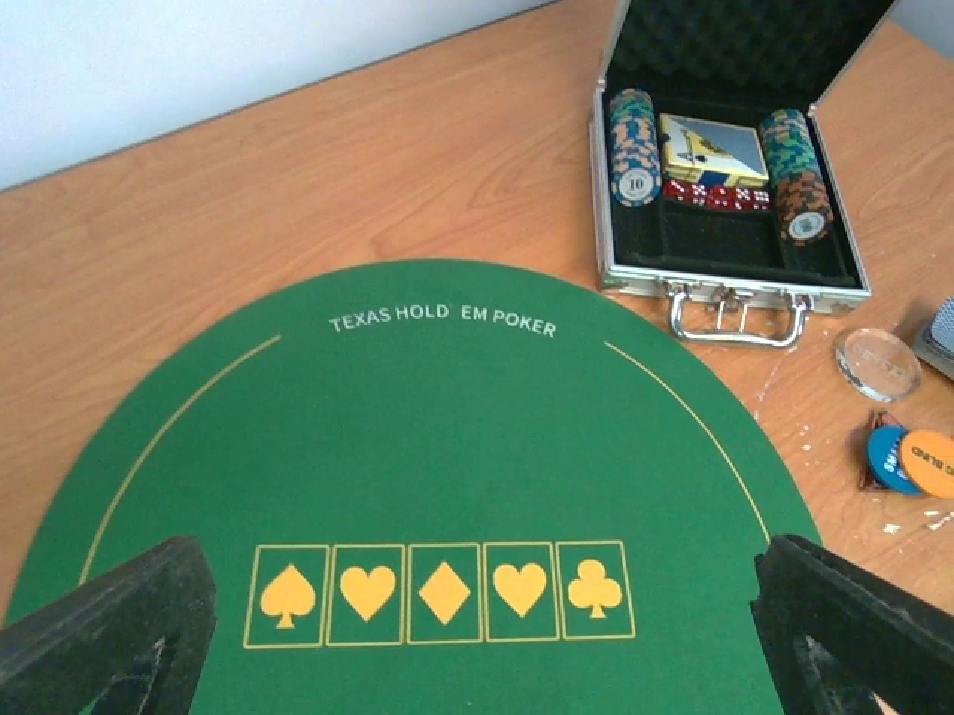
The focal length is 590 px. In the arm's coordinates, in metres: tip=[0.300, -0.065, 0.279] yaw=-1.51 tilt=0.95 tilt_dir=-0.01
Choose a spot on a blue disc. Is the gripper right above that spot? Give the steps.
Blue disc: pixel (886, 438)
Spot straight below the gripper: (437, 653)
Error right in the picture ≈ 0.308 m
Error up in the picture ≈ 0.135 m
Picture right, in the arm's axes = (cos(yaw), sin(yaw)) = (cos(-1.51), sin(-1.51)) = (0.061, -0.998)
Picture up, in the arm's axes = (-sin(yaw), cos(yaw)) = (0.998, 0.061)
Move = error right · picture right + error up · picture up = 0.308 · (0.061, -0.998) + 0.135 · (0.998, 0.061) = (0.154, -0.299) m
New position = tip + move = (0.300, -0.065) + (0.154, -0.299) = (0.454, -0.364) m
Distance to move = √(0.154² + (-0.299)²) = 0.336 m
Lined up (within 0.02 m)? 0.336 ≥ 0.02, so no
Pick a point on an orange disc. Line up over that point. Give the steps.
Orange disc: pixel (926, 450)
Spot straight below the gripper: (437, 653)
Error right in the picture ≈ 0.331 m
Error up in the picture ≈ 0.125 m
Picture right, in the arm's axes = (cos(yaw), sin(yaw)) = (cos(-1.51), sin(-1.51)) = (0.061, -0.998)
Picture up, in the arm's axes = (-sin(yaw), cos(yaw)) = (0.998, 0.061)
Move = error right · picture right + error up · picture up = 0.331 · (0.061, -0.998) + 0.125 · (0.998, 0.061) = (0.145, -0.323) m
New position = tip + move = (0.300, -0.065) + (0.145, -0.323) = (0.445, -0.388) m
Distance to move = √(0.145² + (-0.323)²) = 0.354 m
Already lined up (within 0.02 m)? 0.354 ≥ 0.02, so no
